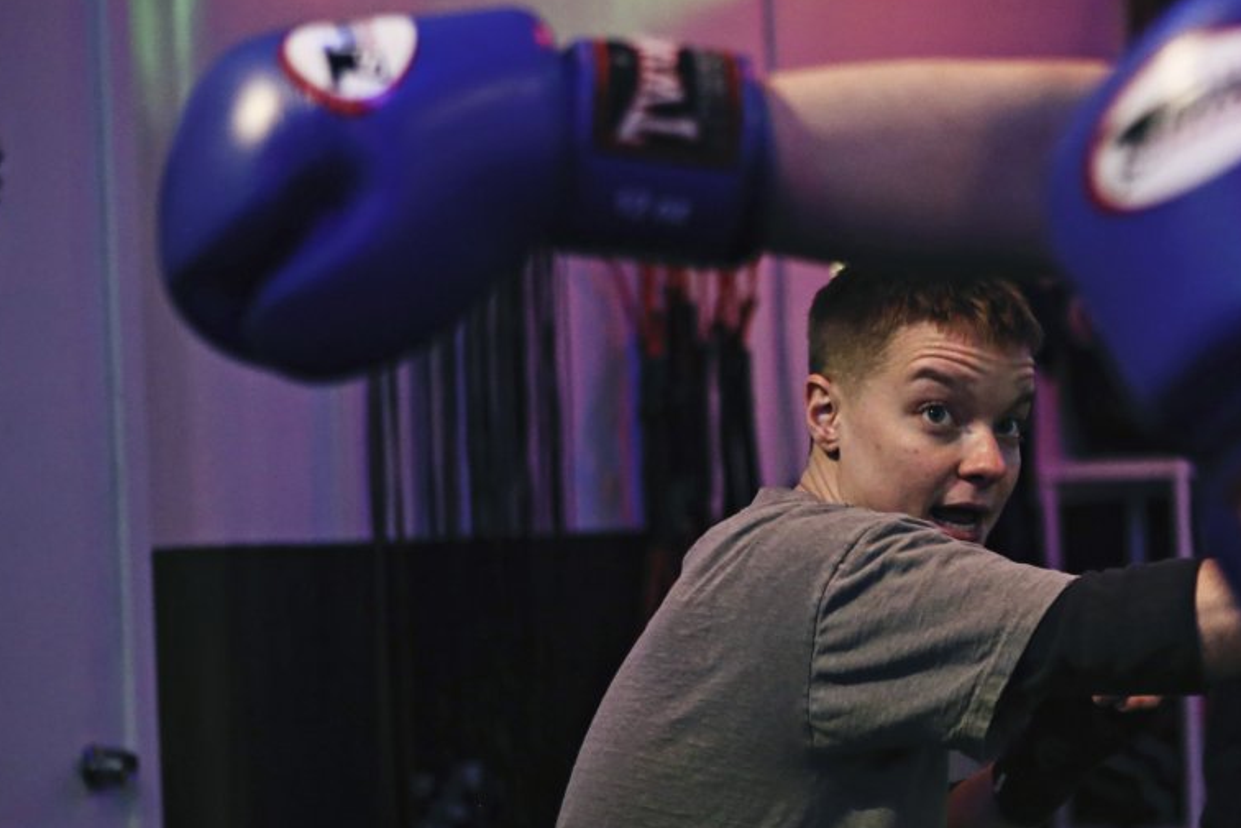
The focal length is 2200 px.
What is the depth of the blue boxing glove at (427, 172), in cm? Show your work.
Endpoints: (158, 221), (769, 152)
Actual size ≈ 30.2 cm
Apparent size = sqrt((769 - 158)^2 + (221 - 152)^2) = 615 px
Distance = focal length * actual size / apparent size = 2200 * 30.2 / 615 = 108.0 cm
